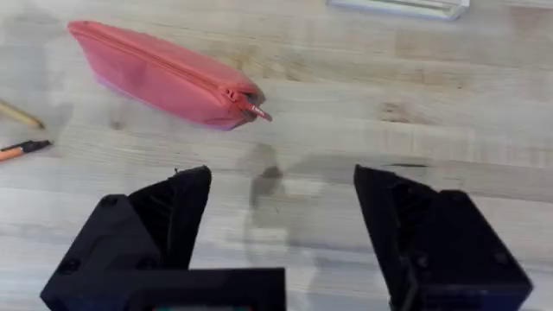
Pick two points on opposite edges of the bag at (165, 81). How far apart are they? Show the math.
Real size: about 8.1 cm
Opposite edges: (156, 106), (179, 46)
Size in pixels = sqrt((179 - 156)^2 + (106 - 46)^2) = 64 px
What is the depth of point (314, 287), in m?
0.417
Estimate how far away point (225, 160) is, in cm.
43.2
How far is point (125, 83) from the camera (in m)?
0.390
